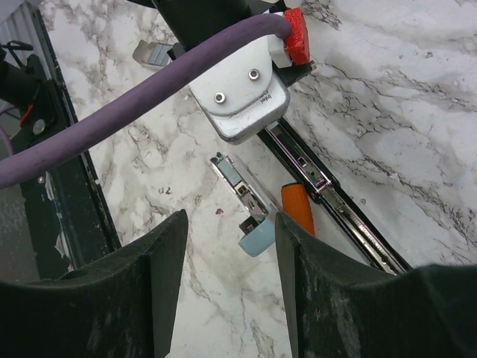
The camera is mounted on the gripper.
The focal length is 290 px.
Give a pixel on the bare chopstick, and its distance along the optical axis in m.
I don't see any bare chopstick in this image.
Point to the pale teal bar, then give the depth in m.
(257, 240), 0.201 meters
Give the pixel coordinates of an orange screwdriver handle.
(298, 209)
